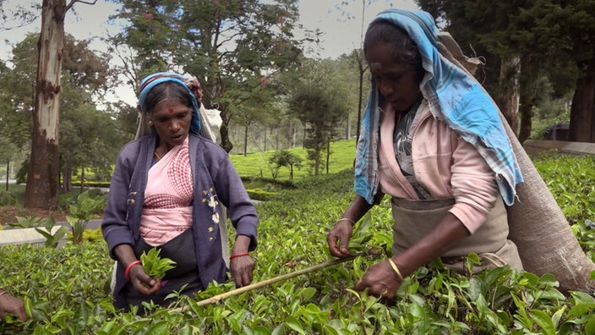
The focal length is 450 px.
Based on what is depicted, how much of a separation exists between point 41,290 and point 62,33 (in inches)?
437

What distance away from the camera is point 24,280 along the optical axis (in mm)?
2793

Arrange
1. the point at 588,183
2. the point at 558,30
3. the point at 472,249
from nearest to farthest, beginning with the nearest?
the point at 472,249, the point at 588,183, the point at 558,30

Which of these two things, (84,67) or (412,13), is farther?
(84,67)

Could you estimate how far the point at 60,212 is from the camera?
11.6 meters

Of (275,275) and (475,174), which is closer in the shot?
(475,174)

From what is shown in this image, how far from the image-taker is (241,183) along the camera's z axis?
2066 mm

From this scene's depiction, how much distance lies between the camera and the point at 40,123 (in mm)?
11234

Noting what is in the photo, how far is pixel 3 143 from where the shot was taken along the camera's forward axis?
69.1 ft

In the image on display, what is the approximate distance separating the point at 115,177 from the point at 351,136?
61.3 meters

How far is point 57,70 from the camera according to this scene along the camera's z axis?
1130cm

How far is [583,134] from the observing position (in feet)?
36.7

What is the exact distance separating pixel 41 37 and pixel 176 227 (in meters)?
11.4

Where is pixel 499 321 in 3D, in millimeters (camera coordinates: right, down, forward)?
(542, 415, 1211)

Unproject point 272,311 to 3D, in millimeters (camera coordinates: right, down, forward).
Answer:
(-75, 432, 1352)

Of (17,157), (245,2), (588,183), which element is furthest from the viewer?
(17,157)

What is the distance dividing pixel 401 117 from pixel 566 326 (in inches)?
31.7

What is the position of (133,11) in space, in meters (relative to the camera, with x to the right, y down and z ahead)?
(-4.78, -4.53, 13.09)

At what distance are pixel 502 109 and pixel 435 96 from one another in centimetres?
1311

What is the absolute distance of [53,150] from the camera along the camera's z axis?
37.6 ft

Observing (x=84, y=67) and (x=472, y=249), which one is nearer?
(x=472, y=249)

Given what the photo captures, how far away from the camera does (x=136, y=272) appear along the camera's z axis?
5.75ft

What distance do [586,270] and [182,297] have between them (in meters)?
1.39
